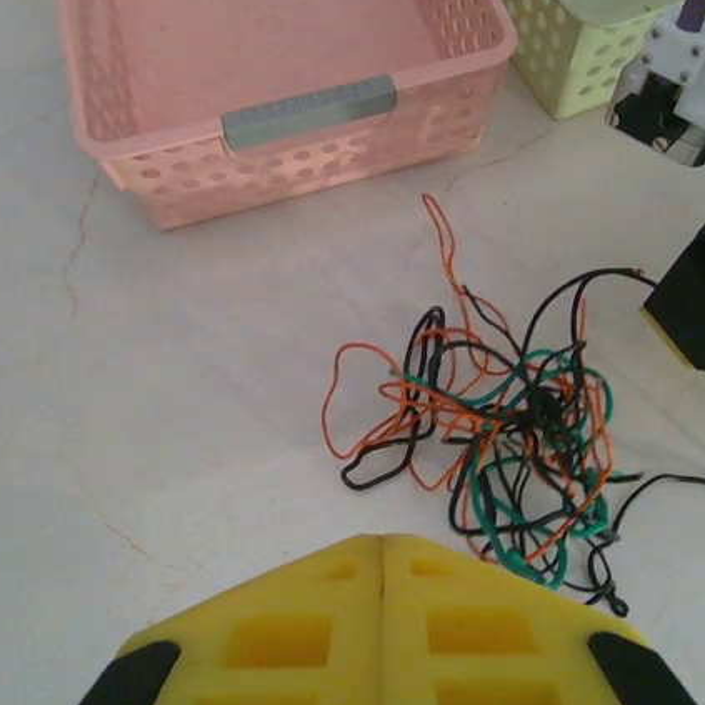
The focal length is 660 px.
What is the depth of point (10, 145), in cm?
39.6
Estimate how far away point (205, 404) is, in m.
0.33
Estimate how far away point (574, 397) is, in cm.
29.1
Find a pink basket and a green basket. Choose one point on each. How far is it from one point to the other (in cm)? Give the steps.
Pink basket: pixel (257, 65), depth ≈ 40.8 cm
Green basket: pixel (560, 9), depth ≈ 32.2 cm
Offset across the image ≈ 16.5 cm
Depth offset = 40.8 - 32.2 = 8.6 cm
Total distance = √(offset across the image² + depth offset²) = √(16.5² + 8.6²) = 18.6 cm
